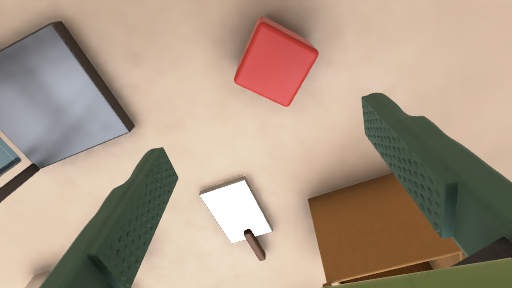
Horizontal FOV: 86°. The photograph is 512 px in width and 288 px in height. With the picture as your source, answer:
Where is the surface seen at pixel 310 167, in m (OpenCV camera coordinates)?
(0.061, 0.026, 0.310)

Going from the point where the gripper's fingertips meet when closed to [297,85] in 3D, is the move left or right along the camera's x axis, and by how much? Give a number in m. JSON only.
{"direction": "right", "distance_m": 0.029}

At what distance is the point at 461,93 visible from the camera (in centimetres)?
26.6

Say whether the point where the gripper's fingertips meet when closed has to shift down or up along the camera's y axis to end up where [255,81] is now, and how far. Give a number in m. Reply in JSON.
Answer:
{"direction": "up", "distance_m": 0.046}

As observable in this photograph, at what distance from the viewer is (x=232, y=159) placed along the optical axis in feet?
1.003

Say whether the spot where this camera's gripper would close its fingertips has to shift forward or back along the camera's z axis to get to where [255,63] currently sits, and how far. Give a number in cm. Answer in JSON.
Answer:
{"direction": "forward", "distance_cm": 5.8}

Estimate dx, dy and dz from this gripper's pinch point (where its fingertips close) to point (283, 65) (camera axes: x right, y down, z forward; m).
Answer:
(0.017, -0.057, 0.059)

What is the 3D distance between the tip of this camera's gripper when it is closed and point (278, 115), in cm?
13.7

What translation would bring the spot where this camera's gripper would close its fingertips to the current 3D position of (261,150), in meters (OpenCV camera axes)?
(0.003, 0.009, 0.153)

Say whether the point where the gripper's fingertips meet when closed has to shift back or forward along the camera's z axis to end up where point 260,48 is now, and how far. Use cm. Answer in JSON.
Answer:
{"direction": "forward", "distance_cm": 5.3}

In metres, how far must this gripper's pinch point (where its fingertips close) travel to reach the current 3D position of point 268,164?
0.164

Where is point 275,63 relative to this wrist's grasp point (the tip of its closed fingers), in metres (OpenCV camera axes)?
(0.011, -0.058, 0.058)

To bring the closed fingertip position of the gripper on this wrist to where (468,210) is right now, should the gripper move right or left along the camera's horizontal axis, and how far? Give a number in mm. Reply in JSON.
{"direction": "right", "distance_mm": 51}

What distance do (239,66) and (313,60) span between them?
55mm

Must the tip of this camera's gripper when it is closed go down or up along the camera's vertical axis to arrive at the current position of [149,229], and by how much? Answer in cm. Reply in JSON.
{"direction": "down", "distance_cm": 3.9}

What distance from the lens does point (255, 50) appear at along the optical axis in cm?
20.0

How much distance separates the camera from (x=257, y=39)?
0.644 feet

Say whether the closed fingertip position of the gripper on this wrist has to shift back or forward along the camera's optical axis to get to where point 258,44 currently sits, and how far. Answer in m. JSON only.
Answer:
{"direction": "forward", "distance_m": 0.052}

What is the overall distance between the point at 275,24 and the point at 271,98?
0.191ft

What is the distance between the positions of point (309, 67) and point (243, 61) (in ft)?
0.163
